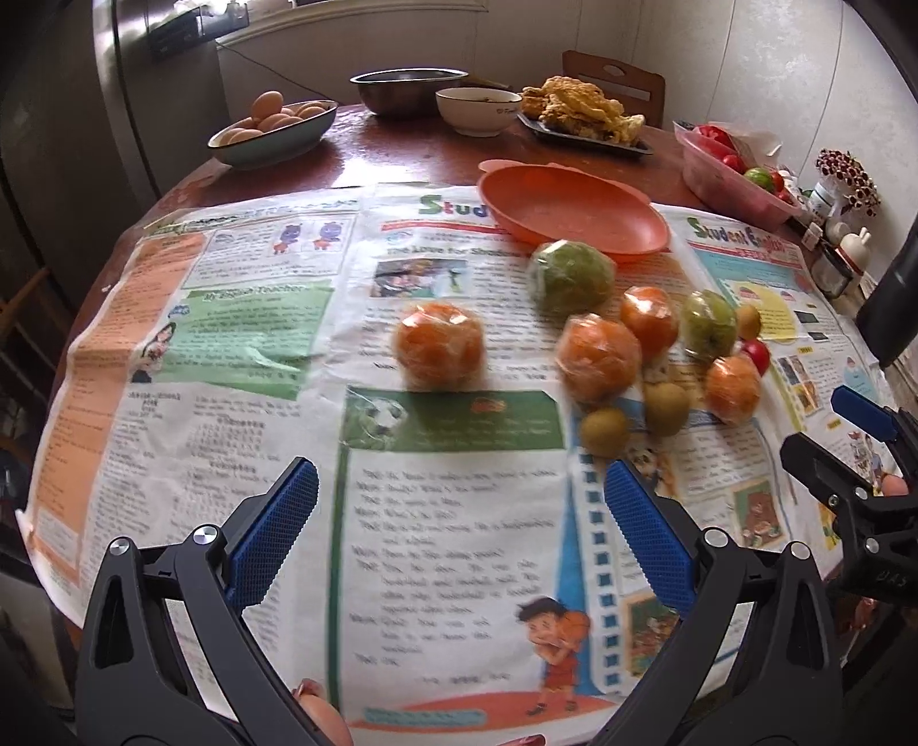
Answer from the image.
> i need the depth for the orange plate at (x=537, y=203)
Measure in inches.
10.8 in.
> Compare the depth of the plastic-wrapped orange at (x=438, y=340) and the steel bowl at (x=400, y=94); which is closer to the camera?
The plastic-wrapped orange.
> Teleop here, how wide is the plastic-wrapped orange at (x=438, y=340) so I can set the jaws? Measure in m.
0.040 m.
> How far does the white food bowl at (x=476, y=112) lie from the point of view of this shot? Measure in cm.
34.7 cm.
